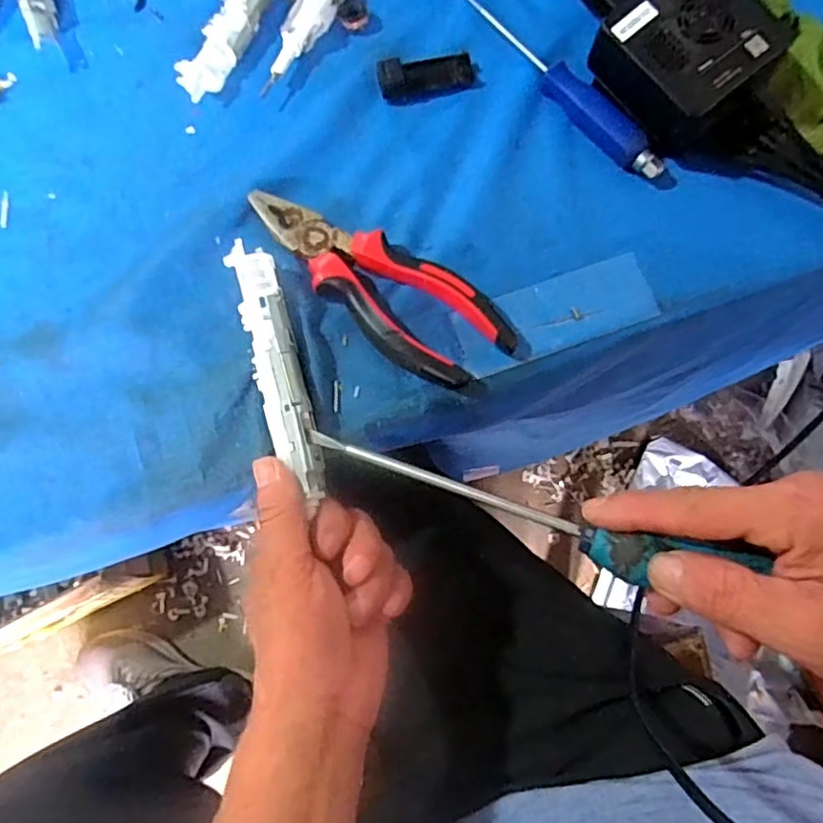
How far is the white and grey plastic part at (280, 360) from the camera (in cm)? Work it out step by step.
Edge pixels: (241, 240), (313, 514)
Actual size across the line of sight ~ 14.7 cm
Apparent size = sqrt((313 - 241)**2 + (514 - 240)**2) = 283 px
Focal length ~ 640 px
Depth = focal length * actual size / apparent size = 640 * 14.7 / 283 = 33.2 cm
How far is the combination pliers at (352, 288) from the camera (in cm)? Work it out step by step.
Edge pixels: (248, 195), (527, 358)
Actual size across the line of sight ~ 17.8 cm
Apparent size = sqrt((527 - 248)**2 + (358 - 195)**2) = 323 px
Depth = focal length * actual size / apparent size = 640 * 17.8 / 323 = 35.3 cm
